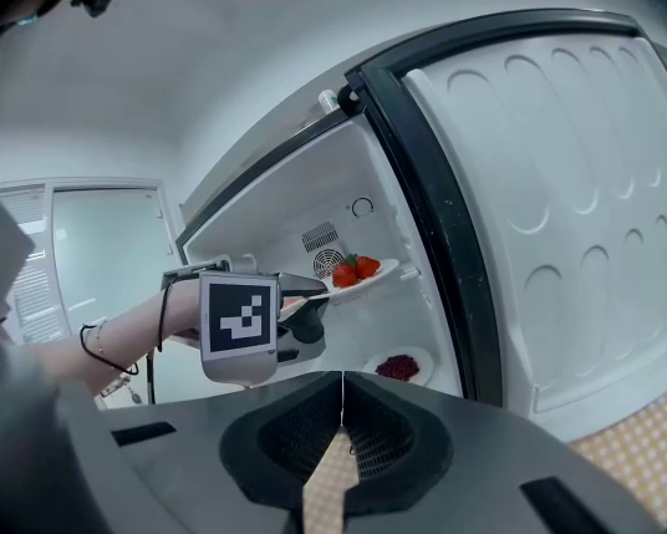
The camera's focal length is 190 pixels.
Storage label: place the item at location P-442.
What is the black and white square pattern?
A fiducial marker tag

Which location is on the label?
P-442

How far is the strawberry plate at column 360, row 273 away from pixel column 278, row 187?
175 millimetres

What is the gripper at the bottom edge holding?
The gripper at the bottom edge isn't holding anything.

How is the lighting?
Bright, cool indoor light

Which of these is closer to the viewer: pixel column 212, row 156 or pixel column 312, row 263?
Pixel column 312, row 263

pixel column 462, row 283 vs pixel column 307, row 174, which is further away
Pixel column 307, row 174

